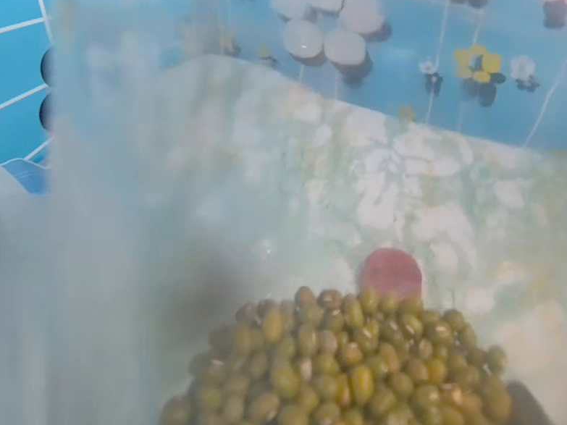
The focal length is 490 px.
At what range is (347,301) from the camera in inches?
2.60

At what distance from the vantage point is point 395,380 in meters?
0.057

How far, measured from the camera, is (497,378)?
0.191ft

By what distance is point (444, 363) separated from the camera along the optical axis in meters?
0.059

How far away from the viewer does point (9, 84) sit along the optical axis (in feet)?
2.053
